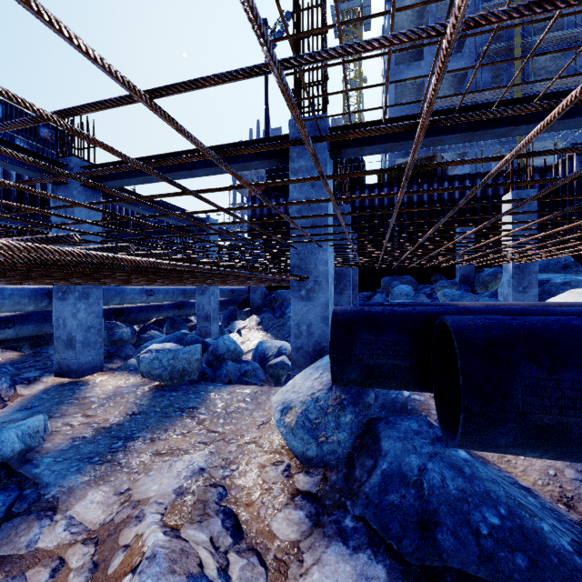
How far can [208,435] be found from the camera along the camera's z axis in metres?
3.37

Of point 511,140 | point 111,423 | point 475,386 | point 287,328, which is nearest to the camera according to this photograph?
point 475,386

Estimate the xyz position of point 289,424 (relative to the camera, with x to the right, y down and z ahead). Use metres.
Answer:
(-0.01, 1.27, 2.77)

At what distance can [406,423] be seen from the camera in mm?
2520

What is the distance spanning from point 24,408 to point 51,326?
4.09 metres

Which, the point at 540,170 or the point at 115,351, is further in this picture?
the point at 540,170

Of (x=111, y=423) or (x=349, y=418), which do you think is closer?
(x=349, y=418)

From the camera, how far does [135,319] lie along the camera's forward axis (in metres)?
10.7

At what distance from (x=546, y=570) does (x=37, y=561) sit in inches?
124

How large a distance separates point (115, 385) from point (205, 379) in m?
1.60

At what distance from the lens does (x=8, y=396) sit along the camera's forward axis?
5.15m

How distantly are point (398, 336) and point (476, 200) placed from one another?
53.1 feet

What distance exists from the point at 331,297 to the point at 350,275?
15.5 ft

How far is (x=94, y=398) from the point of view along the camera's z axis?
4598 millimetres

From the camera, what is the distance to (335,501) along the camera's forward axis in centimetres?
223

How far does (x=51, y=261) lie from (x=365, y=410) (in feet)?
8.34

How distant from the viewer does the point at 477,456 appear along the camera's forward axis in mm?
2680

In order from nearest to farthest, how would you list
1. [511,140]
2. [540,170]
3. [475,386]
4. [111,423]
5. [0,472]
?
[475,386]
[0,472]
[111,423]
[540,170]
[511,140]

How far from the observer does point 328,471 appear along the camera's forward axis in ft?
8.25

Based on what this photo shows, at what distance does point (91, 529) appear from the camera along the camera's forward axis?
218cm

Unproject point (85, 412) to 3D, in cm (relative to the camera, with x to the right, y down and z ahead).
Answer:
(-288, 170, 407)

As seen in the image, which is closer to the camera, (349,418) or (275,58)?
(275,58)

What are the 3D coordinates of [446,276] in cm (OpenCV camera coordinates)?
(812, -74, 1524)
